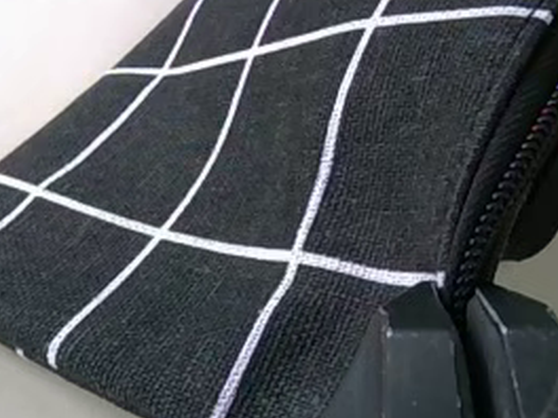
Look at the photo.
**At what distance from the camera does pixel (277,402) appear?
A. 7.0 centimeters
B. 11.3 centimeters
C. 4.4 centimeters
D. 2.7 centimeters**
B. 11.3 centimeters

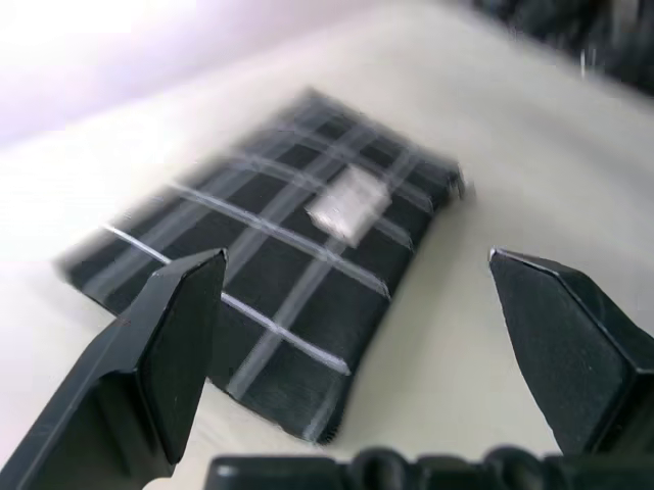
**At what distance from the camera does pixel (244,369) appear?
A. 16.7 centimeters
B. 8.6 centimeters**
A. 16.7 centimeters

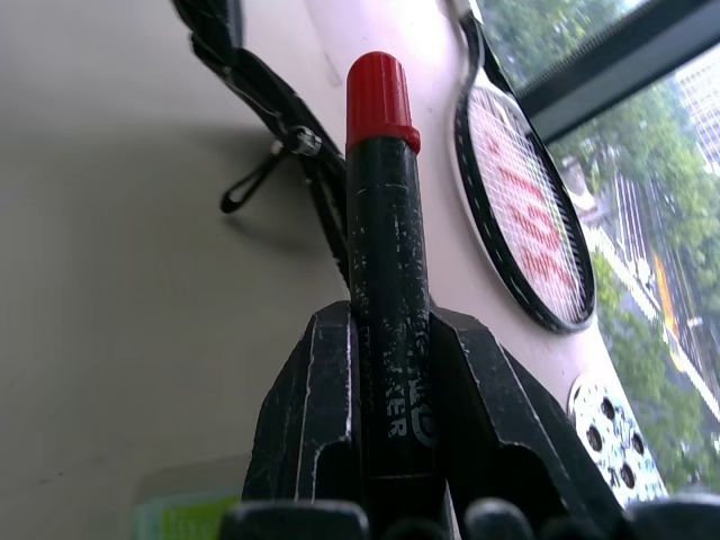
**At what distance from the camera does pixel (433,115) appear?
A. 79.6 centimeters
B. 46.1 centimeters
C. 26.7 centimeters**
B. 46.1 centimeters

